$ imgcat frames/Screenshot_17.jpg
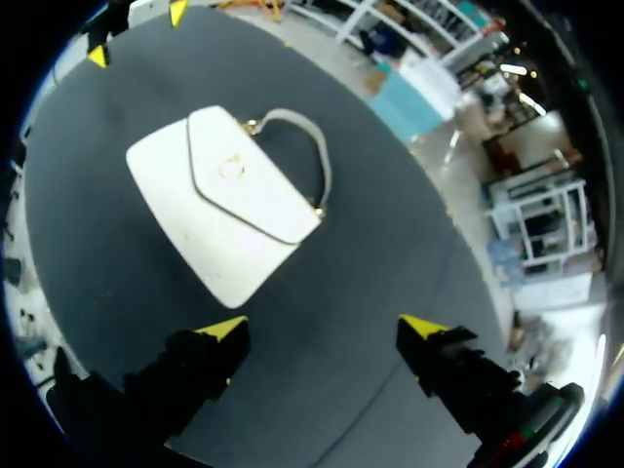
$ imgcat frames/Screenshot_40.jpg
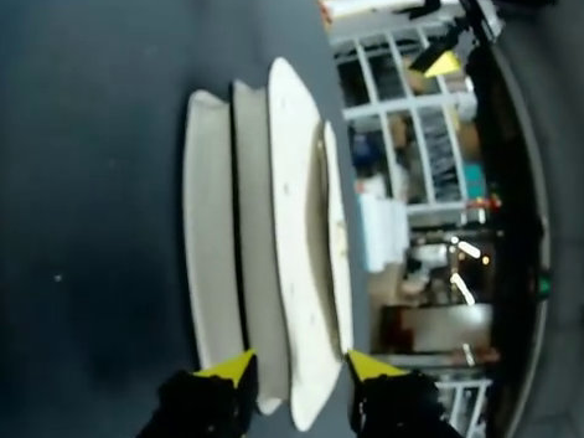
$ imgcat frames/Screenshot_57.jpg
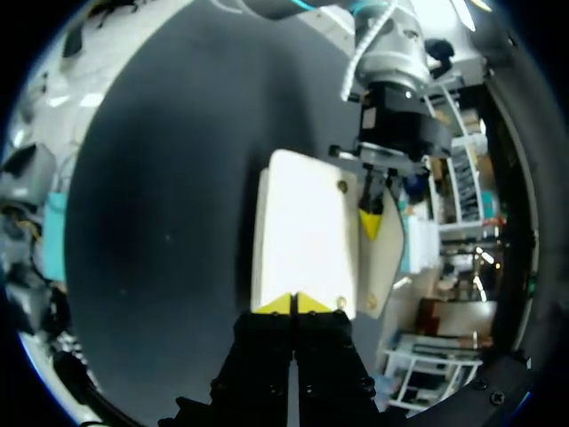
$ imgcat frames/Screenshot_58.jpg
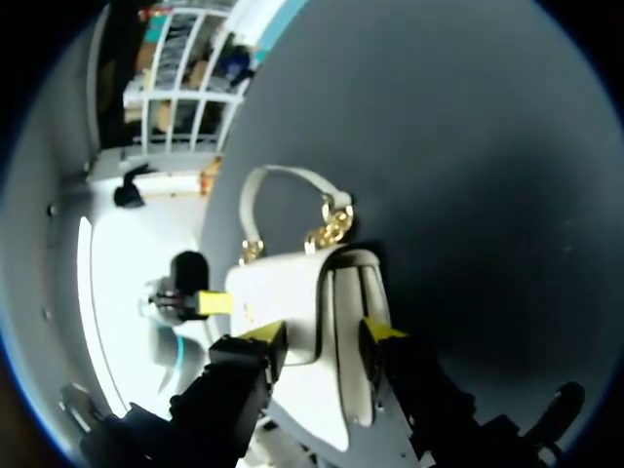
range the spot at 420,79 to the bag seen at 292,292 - 0.147 metres
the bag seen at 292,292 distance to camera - 0.112 metres
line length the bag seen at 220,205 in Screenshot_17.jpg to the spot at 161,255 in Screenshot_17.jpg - 0.102 metres
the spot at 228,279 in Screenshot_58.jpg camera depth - 0.227 metres
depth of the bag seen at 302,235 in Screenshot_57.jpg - 0.201 metres
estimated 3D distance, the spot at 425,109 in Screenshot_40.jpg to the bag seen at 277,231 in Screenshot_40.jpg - 3.041 metres
